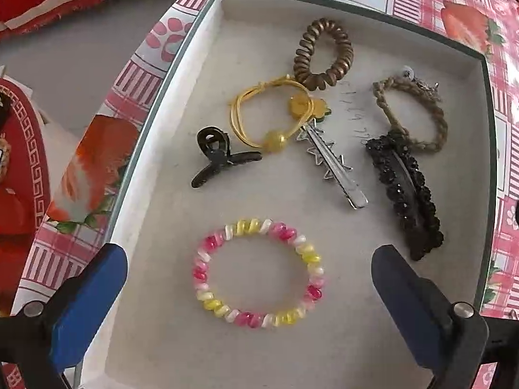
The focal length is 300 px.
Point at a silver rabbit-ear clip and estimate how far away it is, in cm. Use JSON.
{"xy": [311, 133], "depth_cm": 17.5}
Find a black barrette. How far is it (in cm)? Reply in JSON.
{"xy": [212, 139], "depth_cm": 16.9}
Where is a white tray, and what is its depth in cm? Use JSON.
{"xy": [330, 384], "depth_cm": 13.5}
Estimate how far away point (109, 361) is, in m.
0.147
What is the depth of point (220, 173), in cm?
17.8
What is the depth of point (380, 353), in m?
0.138
